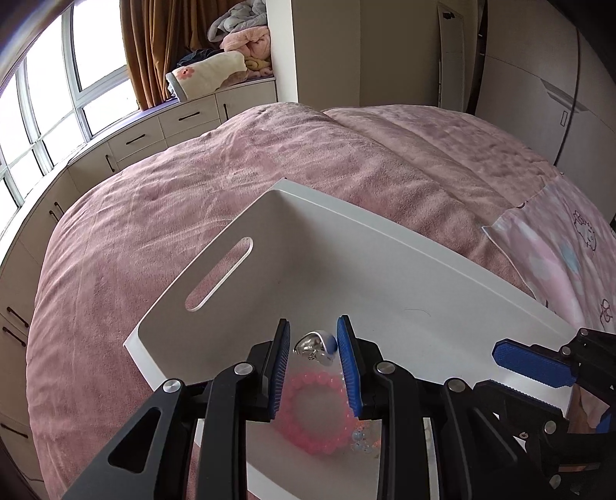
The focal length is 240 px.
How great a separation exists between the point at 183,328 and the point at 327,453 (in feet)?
0.511

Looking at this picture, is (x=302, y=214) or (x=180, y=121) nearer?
(x=302, y=214)

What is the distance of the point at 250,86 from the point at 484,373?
5.069ft

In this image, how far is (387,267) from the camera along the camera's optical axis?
0.560 feet

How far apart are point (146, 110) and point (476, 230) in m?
1.933

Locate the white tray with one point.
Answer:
[216,265]

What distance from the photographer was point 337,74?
92.2 centimetres

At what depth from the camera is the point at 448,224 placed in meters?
0.229

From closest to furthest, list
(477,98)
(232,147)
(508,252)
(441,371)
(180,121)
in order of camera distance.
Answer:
(441,371) → (508,252) → (232,147) → (180,121) → (477,98)

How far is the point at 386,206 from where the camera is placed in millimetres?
248

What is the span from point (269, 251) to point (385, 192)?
0.151 metres

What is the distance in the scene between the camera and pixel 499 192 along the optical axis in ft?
1.190

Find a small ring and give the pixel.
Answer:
(315, 345)

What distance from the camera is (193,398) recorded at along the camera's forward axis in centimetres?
6.7

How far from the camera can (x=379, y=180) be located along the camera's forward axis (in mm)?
269

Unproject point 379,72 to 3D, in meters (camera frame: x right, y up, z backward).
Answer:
(0.424, 1.190, -1.048)

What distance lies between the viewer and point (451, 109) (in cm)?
138.6

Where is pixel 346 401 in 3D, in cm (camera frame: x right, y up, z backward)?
(3.0, -11.3, -17.3)

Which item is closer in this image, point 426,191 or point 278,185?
point 278,185
